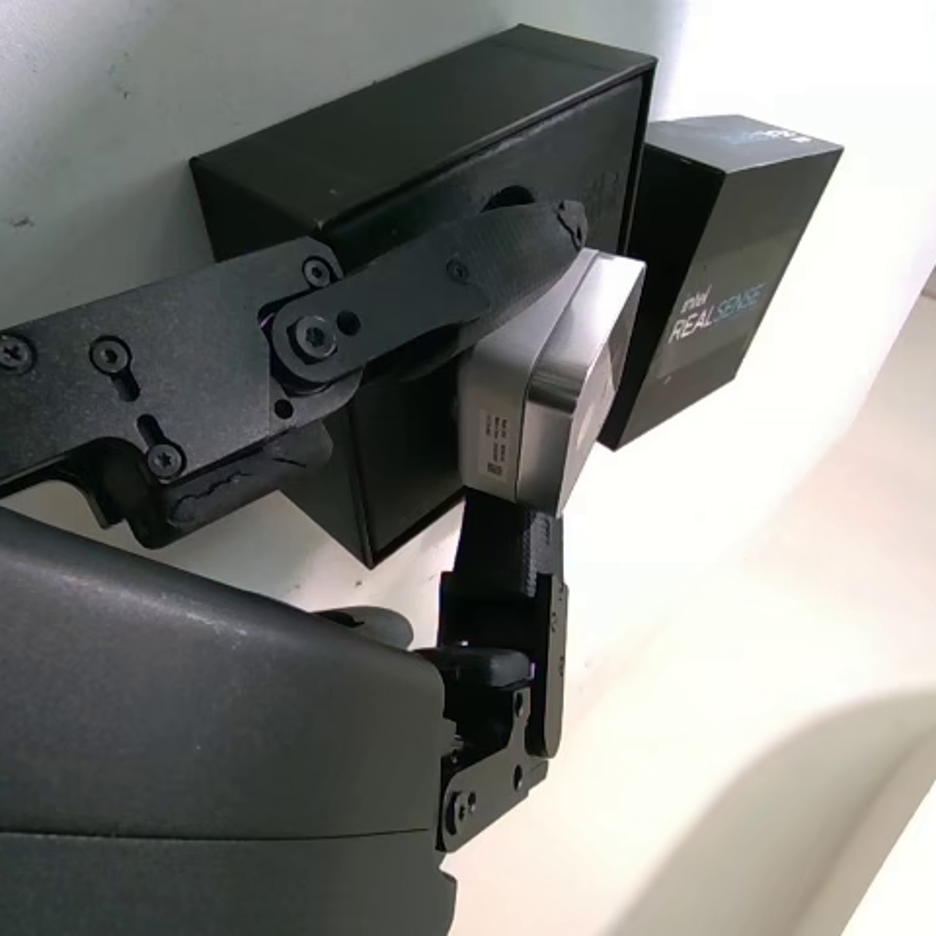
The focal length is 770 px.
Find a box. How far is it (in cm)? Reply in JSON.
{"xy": [730, 190], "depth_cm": 21.2}
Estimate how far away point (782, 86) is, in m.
0.294
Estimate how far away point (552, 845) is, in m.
0.766
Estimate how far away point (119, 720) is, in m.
0.065
